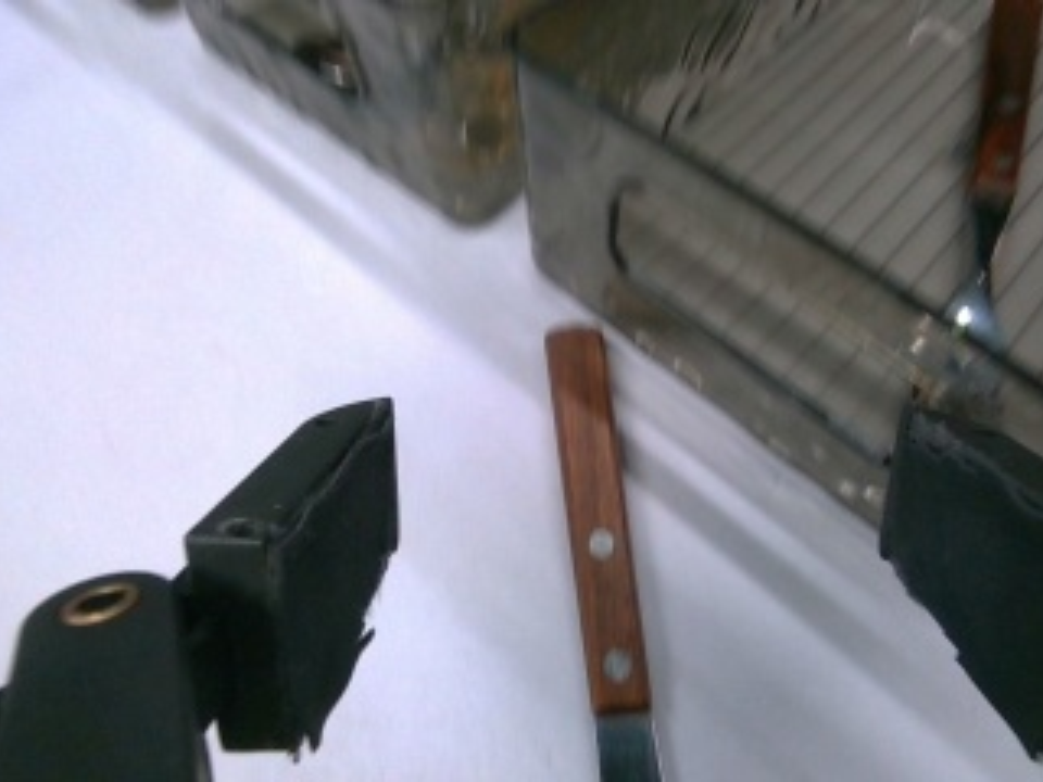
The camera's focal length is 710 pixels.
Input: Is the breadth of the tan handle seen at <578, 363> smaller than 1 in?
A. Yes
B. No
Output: A
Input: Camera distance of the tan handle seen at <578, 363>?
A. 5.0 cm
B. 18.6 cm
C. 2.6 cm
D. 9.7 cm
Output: B
